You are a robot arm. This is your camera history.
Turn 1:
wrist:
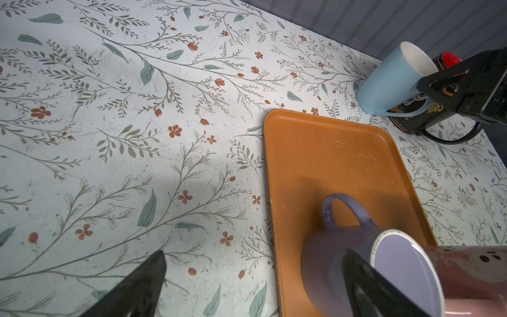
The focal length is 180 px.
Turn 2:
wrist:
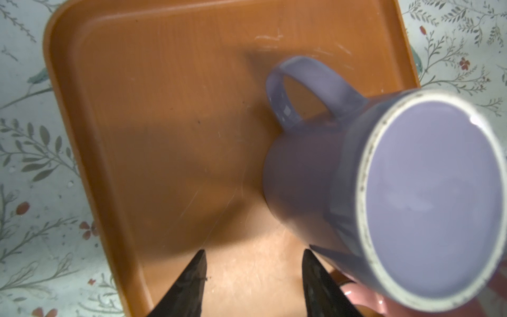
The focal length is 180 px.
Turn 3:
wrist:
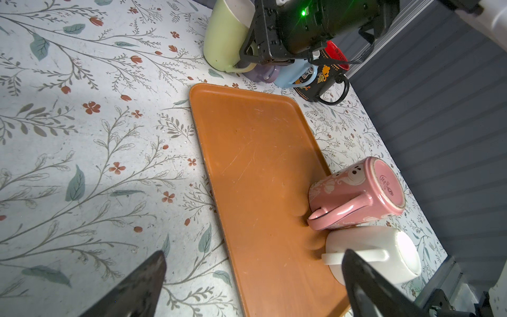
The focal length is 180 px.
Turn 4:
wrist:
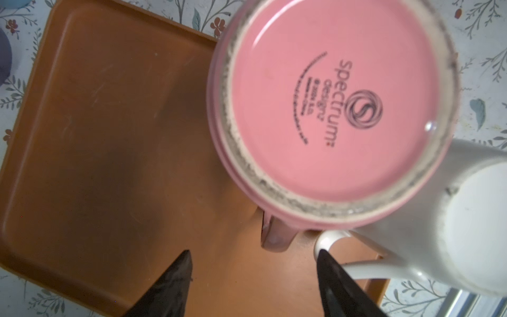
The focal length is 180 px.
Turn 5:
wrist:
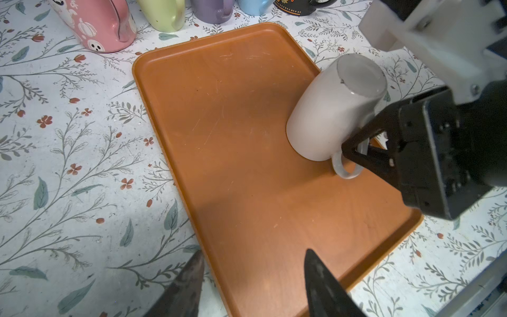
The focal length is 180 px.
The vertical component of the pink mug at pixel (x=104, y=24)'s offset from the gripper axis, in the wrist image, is 13.2 centimetres up.
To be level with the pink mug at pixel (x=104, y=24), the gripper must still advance 23.3 centimetres.
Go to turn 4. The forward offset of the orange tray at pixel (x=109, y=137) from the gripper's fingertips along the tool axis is 10.9 centimetres.
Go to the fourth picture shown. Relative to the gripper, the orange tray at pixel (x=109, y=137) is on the left.
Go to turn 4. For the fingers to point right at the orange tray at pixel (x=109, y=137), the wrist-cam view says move up.
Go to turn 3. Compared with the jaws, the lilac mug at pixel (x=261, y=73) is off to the right.
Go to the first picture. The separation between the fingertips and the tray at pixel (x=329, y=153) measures 23.4 centimetres.
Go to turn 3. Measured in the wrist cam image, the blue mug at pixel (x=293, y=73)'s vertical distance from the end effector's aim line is 6.7 centimetres up.
